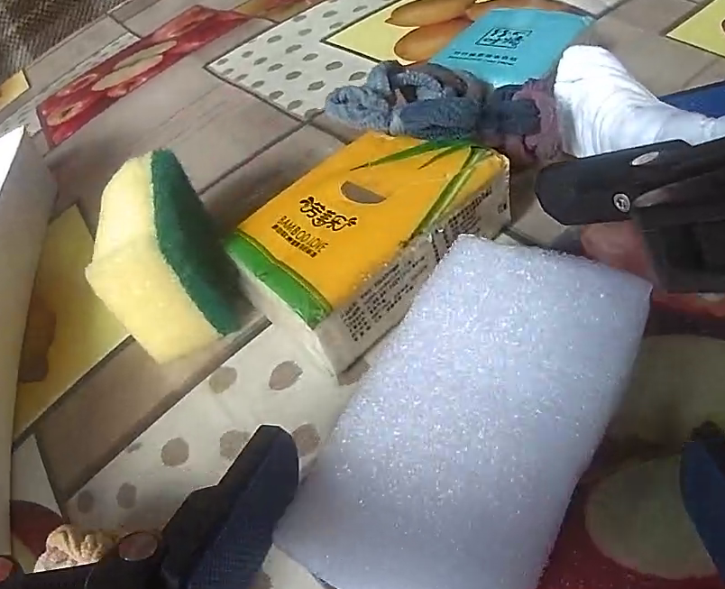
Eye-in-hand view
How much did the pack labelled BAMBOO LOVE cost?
Can't tell from the photo.
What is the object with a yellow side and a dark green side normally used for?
It is normally used for scrubbing and washing dishes or surfaces.
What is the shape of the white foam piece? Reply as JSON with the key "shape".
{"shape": "rectangular block"}
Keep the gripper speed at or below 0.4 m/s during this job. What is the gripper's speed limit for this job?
0.4 m/s
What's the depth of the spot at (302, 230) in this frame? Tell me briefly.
In this image, the depth of the spot at (302, 230) is roughly 147 mm.
